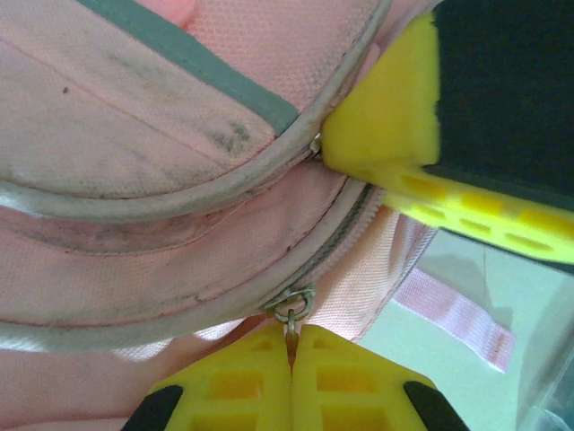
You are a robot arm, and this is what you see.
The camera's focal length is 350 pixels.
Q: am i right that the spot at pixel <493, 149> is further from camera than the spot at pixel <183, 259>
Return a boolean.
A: False
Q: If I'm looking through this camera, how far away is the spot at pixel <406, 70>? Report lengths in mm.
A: ~67mm.
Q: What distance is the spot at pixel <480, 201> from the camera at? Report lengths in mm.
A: ~63mm.
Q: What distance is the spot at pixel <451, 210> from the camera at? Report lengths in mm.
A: ~73mm.
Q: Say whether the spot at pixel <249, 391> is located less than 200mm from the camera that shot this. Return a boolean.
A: True
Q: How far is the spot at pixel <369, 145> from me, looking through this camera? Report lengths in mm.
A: ~72mm.
